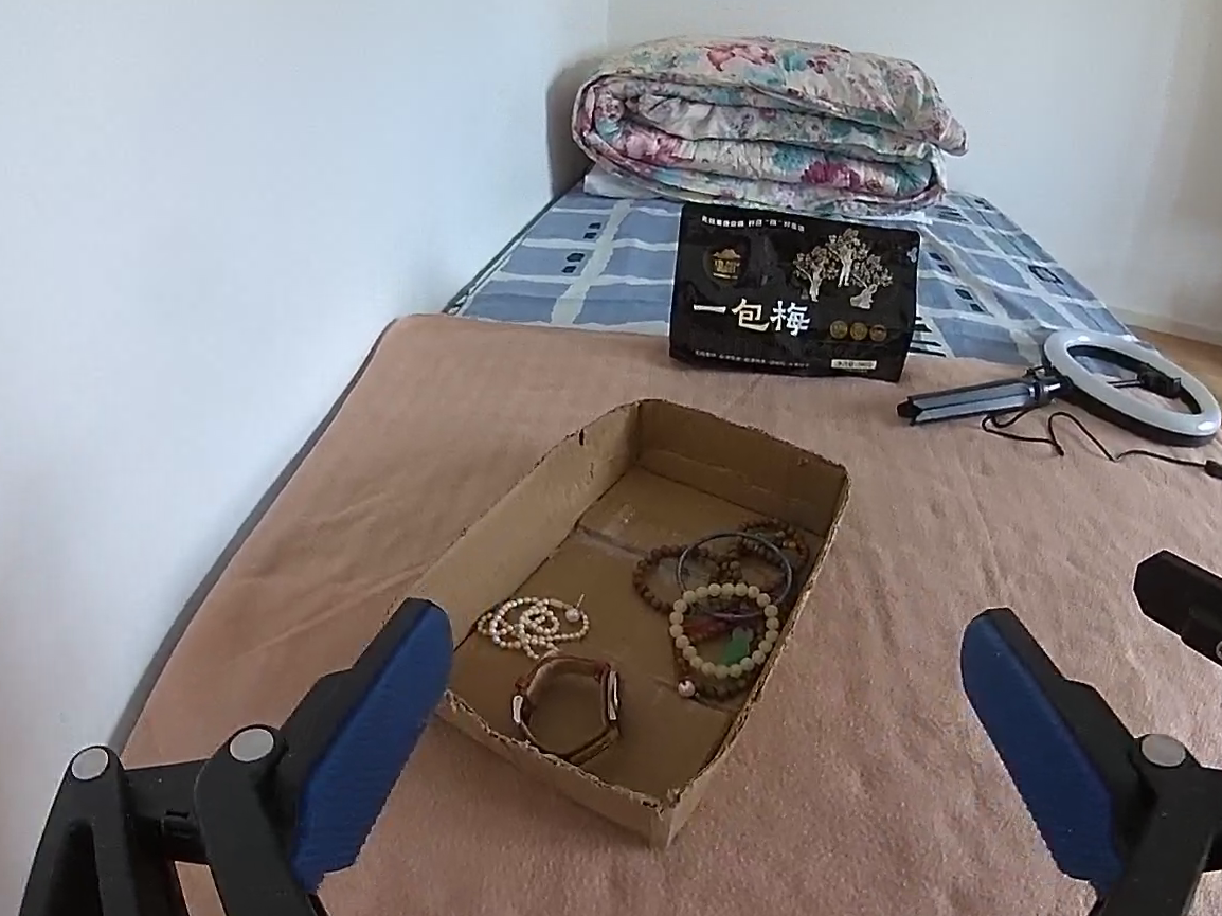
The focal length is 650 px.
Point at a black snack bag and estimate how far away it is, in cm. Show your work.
Location: (795, 293)
Endpoints: (674, 281), (916, 307)
Apparent span = √((916 − 674)² + (307 − 281)²) = 243 px
Actual span ≈ 23.6 cm
Depth = focal length × actual span ÷ apparent span = 650 × 23.6 ÷ 243 = 63.1 cm
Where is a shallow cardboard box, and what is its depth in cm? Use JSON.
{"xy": [807, 462], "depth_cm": 42.5}
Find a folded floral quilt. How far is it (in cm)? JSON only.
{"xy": [769, 119], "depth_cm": 111.0}
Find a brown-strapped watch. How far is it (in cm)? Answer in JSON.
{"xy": [572, 702], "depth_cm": 31.6}
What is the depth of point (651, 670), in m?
0.343
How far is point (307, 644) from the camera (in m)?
0.324
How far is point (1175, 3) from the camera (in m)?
1.194
